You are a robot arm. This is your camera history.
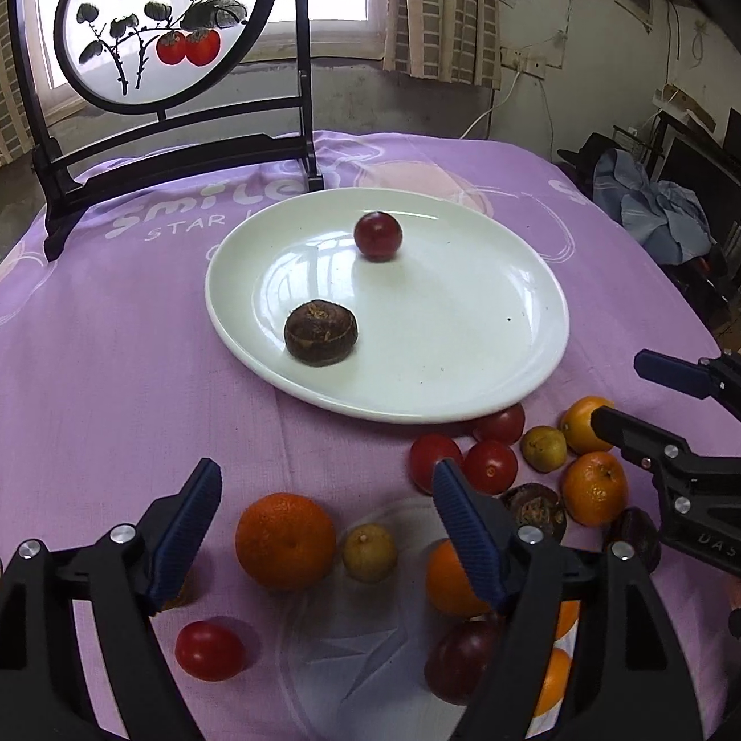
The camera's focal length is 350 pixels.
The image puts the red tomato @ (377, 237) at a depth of two hundred fifty-four millimetres.
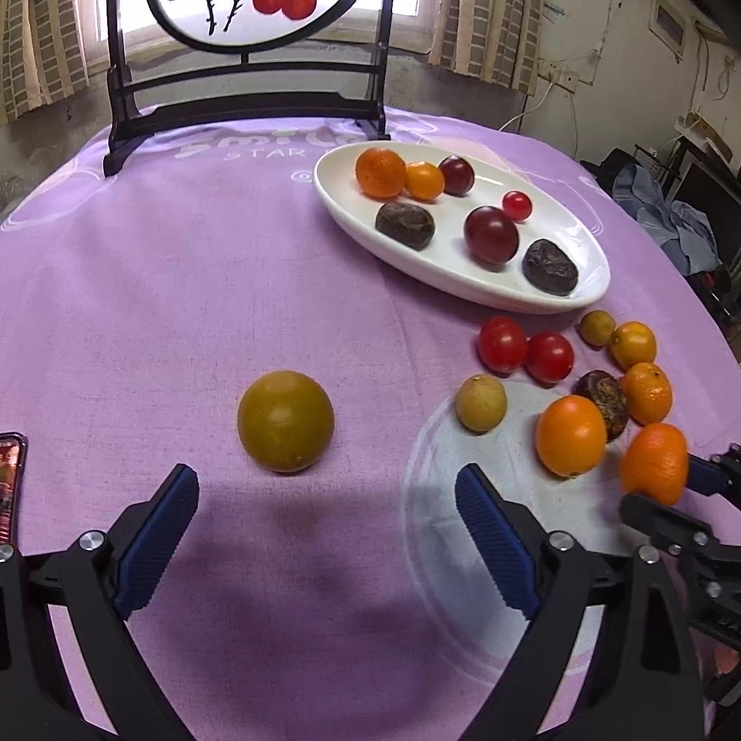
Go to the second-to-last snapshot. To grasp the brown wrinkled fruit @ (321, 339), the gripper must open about forty-two millimetres.
